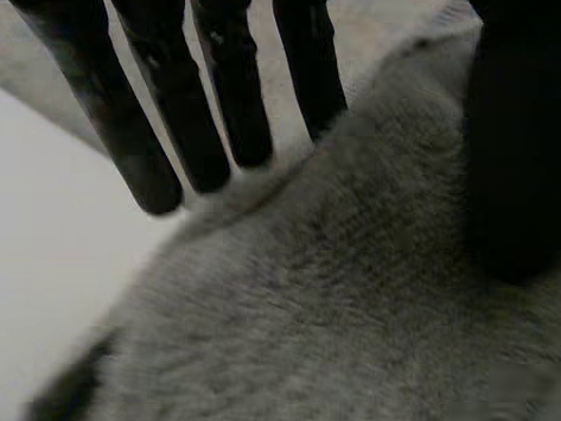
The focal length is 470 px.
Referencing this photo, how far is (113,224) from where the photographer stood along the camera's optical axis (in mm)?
440

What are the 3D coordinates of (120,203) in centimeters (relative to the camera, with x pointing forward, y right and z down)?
(45.9, -15.5, -0.6)

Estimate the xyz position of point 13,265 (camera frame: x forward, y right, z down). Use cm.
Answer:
(40.8, -23.1, 4.8)

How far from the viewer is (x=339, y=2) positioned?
0.470 metres

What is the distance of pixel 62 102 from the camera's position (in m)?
0.499

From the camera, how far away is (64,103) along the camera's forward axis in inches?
19.67

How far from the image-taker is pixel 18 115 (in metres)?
0.474

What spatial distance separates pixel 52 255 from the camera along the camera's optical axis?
41.7 cm

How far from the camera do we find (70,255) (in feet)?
1.381

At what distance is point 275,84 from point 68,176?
223 millimetres

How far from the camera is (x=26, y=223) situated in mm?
417

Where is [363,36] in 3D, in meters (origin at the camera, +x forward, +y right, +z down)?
(0.478, 0.085, -0.177)

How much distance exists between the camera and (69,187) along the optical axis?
44.2cm

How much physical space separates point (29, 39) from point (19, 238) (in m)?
0.210

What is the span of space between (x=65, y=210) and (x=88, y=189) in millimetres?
32
